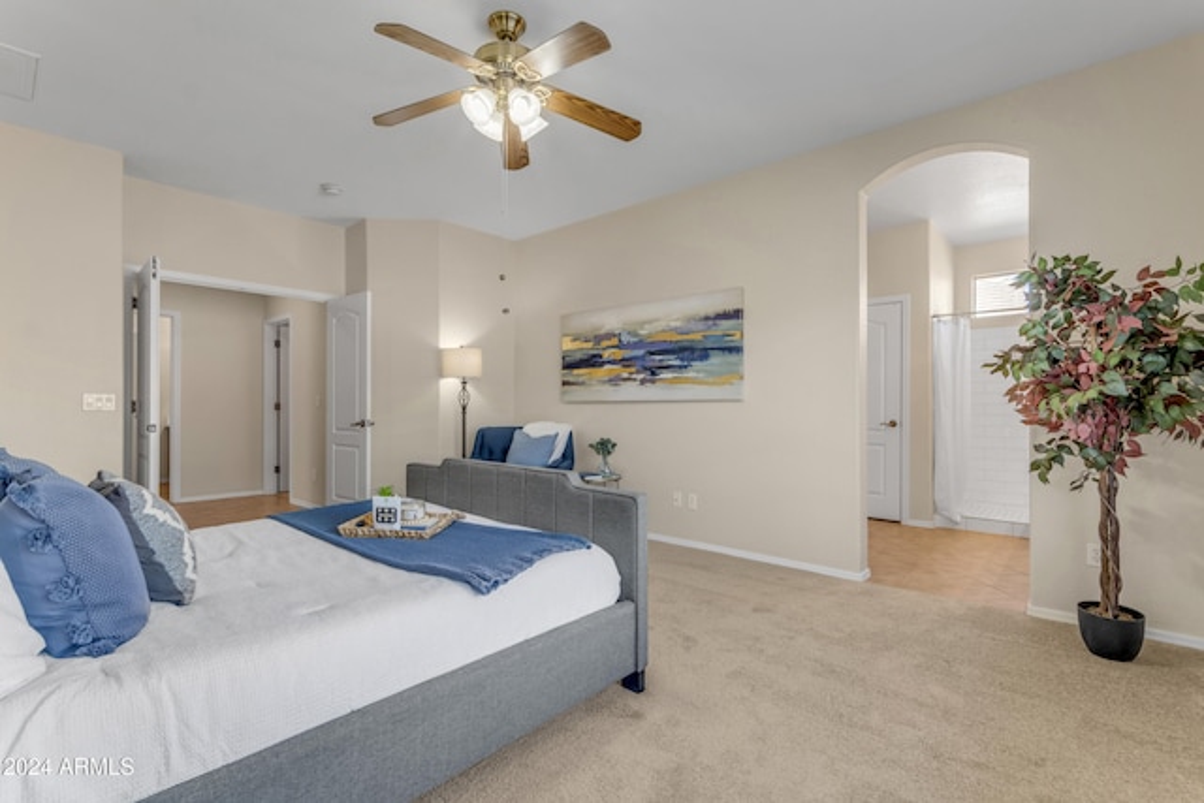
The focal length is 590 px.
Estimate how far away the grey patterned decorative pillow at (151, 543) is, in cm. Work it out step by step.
Endpoints: (108, 471), (180, 606)
Real span ≈ 42.2 cm
Span in the image = √((180 − 108)² + (606 − 471)²) = 153 px
Depth = focal length × real span / span in the image = 590 × 42.2 / 153 = 162.7 cm
